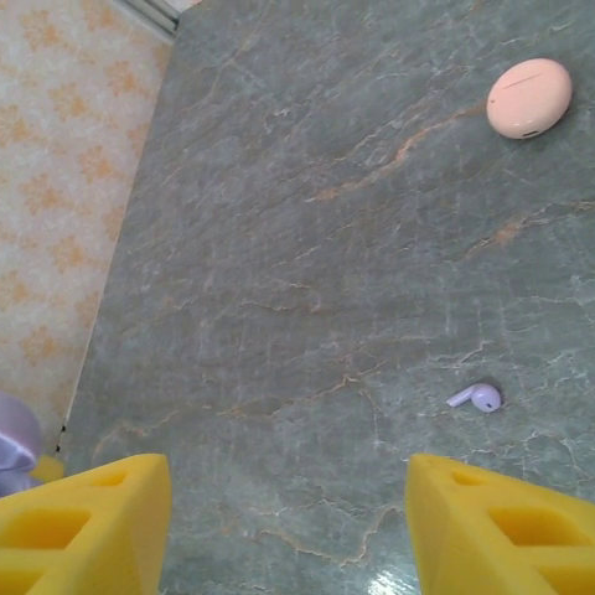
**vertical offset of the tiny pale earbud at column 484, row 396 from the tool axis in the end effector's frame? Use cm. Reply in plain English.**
Move the gripper 10.7 cm down.

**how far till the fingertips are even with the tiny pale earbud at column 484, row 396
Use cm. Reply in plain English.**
Approx. 16.1 cm.

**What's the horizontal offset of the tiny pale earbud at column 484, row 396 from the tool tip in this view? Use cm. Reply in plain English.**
I'd say 11.6 cm right.

